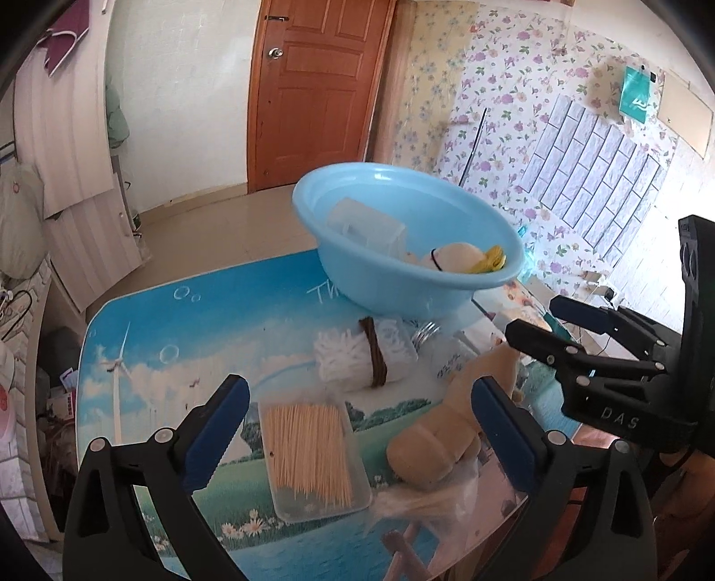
depth from camera for the tan plush toy at (442,429)
Give it in cm. Digits only.
Answer:
15.3
Pick the farther one: the spot at (276,178) or the spot at (516,157).
Answer:
spot at (276,178)
Which lies at the greater depth: the spot at (471,513) or the spot at (367,134)?
Answer:
spot at (367,134)
What's the depth to the spot at (359,374)? Give it in cm. Digits only.
Answer:
20.2
